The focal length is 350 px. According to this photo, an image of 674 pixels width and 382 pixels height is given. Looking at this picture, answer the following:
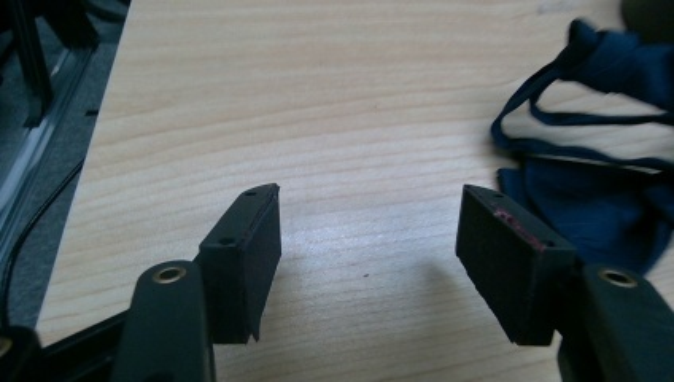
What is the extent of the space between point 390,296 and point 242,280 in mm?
55

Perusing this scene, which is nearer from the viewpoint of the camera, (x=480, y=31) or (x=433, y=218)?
(x=433, y=218)

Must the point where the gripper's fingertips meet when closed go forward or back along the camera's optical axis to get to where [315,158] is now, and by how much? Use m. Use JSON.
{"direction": "forward", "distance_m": 0.021}

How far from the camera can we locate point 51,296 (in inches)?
4.08

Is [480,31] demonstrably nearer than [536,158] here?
No

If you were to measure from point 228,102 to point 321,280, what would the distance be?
87mm

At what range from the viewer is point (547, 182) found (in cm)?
12.5

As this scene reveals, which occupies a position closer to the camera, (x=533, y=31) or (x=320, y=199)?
(x=320, y=199)

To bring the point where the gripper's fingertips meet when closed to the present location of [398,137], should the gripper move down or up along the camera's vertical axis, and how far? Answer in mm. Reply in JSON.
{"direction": "up", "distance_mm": 28}

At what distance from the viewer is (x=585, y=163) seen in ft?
0.421

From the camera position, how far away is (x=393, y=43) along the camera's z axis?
0.562ft

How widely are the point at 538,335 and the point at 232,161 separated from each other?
10.9 cm

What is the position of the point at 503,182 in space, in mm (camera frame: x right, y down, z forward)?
(61, -3, 126)

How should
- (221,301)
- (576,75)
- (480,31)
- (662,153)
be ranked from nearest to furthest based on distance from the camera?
(221,301) < (576,75) < (662,153) < (480,31)

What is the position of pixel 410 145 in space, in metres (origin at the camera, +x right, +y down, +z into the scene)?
(0.030, -0.018, 0.138)

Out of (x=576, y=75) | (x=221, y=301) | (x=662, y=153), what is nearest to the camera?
(x=221, y=301)

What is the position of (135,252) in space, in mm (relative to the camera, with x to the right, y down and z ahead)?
(-65, 20, 112)

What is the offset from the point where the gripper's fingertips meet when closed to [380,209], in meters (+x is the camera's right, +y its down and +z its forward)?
(0.005, 0.000, 0.010)

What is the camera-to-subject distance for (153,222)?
0.385ft

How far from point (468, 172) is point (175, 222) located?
0.108m

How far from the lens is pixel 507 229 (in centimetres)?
7.4

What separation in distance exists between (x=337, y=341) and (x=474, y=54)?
14.7 cm

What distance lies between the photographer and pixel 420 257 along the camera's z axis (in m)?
0.114

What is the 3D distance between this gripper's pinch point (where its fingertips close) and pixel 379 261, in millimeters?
17

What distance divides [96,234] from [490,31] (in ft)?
0.657

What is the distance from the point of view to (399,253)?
11.4 cm

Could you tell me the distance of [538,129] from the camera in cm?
14.4
